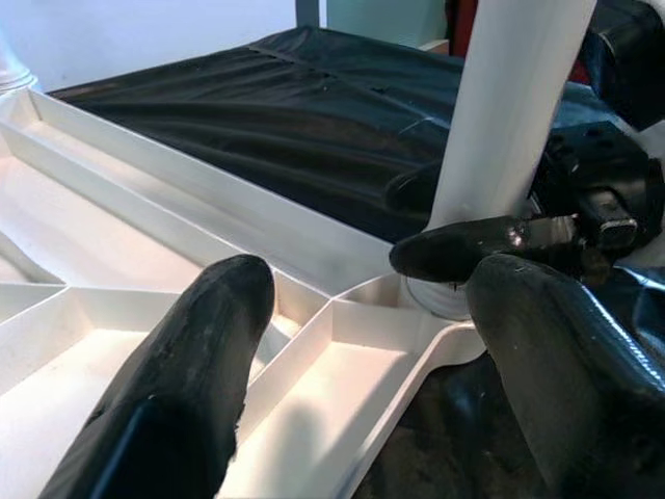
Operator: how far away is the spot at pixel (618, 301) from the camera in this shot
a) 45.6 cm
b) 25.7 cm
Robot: b) 25.7 cm
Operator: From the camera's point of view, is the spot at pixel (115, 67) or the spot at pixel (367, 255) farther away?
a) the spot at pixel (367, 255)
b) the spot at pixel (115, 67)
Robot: b) the spot at pixel (115, 67)
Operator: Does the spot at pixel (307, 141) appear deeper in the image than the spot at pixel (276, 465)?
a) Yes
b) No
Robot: a) Yes
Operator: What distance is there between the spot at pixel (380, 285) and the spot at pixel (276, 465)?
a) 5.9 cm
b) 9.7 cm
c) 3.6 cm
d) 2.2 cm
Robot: b) 9.7 cm
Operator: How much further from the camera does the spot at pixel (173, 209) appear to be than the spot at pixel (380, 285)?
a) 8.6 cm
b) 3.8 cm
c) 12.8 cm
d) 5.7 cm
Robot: a) 8.6 cm
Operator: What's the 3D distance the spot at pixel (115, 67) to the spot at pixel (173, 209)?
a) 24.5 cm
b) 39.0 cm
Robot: b) 39.0 cm
